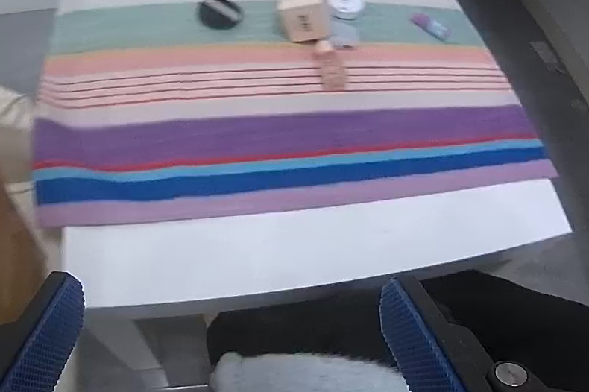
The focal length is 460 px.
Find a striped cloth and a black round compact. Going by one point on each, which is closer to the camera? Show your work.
Striped cloth: at (279, 133), depth ≈ 46.1 cm
Black round compact: at (221, 12), depth ≈ 53.6 cm
Compare the depths: 46.1 < 53.6
Closer: striped cloth
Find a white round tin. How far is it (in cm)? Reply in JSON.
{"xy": [346, 1], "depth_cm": 57.3}
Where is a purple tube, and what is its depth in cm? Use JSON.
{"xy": [429, 23], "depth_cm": 57.8}
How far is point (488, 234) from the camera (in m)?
0.41
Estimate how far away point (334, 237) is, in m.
0.40
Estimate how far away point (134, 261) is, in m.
0.38
